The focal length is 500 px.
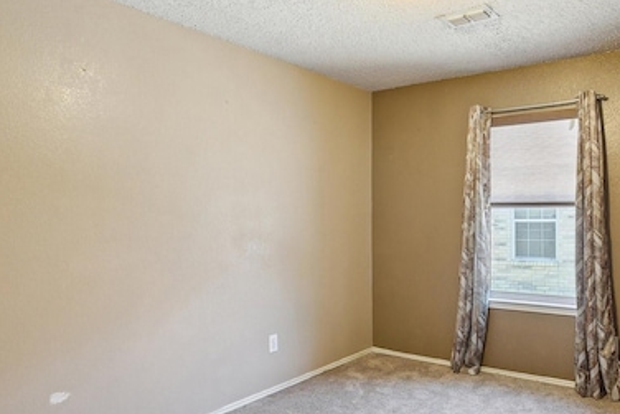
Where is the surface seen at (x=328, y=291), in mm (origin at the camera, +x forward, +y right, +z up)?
(4343, 182, -720)

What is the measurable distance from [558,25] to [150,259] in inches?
113

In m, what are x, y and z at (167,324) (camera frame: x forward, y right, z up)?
(3.19, -0.83, -0.70)

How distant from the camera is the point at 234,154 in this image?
3.60 m

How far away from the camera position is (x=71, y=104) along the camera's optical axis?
2.79 meters

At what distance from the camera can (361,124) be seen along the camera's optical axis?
470 cm

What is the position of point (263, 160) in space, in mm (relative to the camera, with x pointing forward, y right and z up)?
(3800, -326, 342)

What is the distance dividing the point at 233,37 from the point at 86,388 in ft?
7.45

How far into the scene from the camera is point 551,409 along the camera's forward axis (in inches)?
124

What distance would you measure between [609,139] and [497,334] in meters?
1.77

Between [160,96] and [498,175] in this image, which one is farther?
[498,175]

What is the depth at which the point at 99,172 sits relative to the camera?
9.50ft

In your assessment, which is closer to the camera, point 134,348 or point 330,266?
point 134,348

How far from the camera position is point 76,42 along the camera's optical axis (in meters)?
2.81

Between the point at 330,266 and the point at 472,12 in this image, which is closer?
the point at 472,12

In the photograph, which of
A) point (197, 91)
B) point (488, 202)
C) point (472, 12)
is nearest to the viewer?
point (472, 12)

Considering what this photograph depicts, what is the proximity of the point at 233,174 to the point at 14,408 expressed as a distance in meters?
1.76

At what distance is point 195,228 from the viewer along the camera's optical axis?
3357 mm

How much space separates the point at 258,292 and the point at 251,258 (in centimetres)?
26

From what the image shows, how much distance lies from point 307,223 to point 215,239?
3.05 ft

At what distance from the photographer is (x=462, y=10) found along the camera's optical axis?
285 centimetres

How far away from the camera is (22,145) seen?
2.61 metres

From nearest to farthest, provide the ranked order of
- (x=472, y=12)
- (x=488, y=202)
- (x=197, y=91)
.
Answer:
(x=472, y=12) → (x=197, y=91) → (x=488, y=202)
